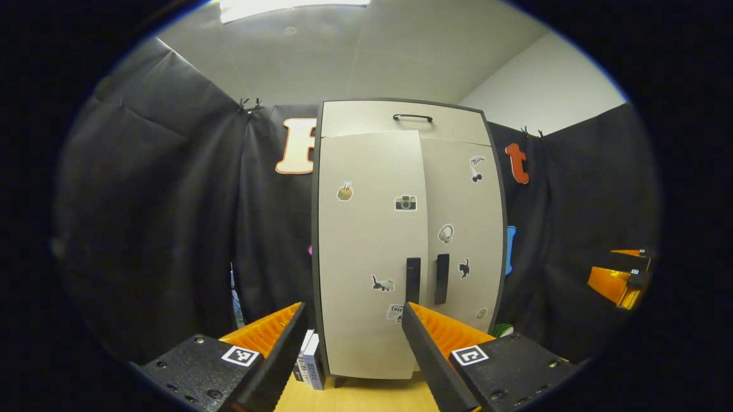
range to the tall beige two-door cabinet at column 407, row 238 (m) ... 0.443
camera range to the point at column 434, row 317 (m) ... 0.114
the point at column 201, row 304 depth from viewpoint (m) ... 0.411
depth reading for the point at column 411, row 247 (m) ... 0.438
nearest pick (the point at column 301, row 136, the point at column 394, row 126) ... point at column 394, row 126
the point at column 405, row 249 camera range (m) ... 0.438
depth at the point at column 405, row 187 (m) ... 0.466
